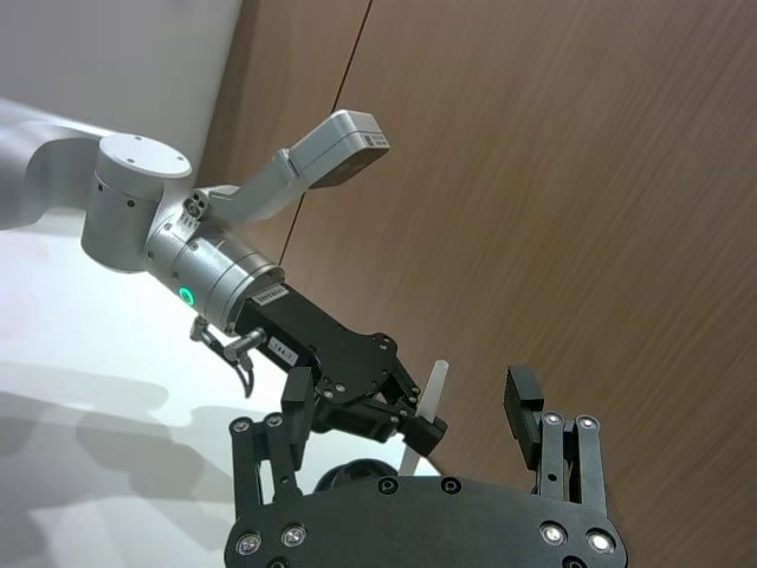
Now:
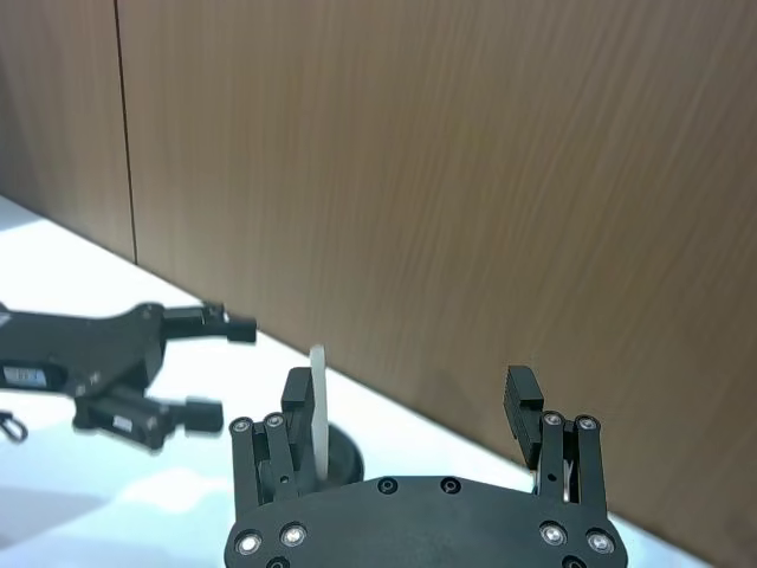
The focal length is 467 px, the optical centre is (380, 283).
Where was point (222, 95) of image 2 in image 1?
[403, 135]
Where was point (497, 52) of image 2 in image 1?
[688, 147]
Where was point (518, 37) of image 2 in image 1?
[716, 136]
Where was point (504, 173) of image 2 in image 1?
[664, 265]
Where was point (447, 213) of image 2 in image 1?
[590, 290]
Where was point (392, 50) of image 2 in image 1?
[577, 126]
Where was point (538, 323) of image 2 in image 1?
[662, 432]
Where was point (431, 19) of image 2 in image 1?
[625, 105]
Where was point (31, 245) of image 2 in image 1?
hidden
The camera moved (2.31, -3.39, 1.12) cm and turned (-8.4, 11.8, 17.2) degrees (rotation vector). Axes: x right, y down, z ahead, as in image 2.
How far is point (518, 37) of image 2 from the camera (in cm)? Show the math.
In image 1: (716, 136)
Lens distortion: small
Corrected for the turn = (716, 136) rotated by (8.4, -11.8, -17.2) degrees = (542, 0)
Disparity in y = 0 - 37 = -37 px
Pixels from centre = 0 - 283 = -283 px
Depth = (focal length * move down - pixels from centre * move ahead) / disparity = (467 * (-3.39) - (-283) * 1.12) / (-37) = (-1583.13 - (-316.96)) / (-37) = -1266.17 / (-37) = 34.2 cm
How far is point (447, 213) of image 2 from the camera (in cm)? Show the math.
In image 1: (590, 290)
Lens distortion: small
Corrected for the turn = (590, 290) rotated by (8.4, -11.8, -17.2) degrees = (470, 178)
Disparity in y = 178 - 213 = -35 px
Pixels from centre = 178 - 283 = -105 px
Depth = (focal length * move down - pixels from centre * move ahead) / disparity = (467 * (-3.39) - (-105) * 1.12) / (-35) = (-1583.13 - (-117.6)) / (-35) = -1465.53 / (-35) = 41.9 cm
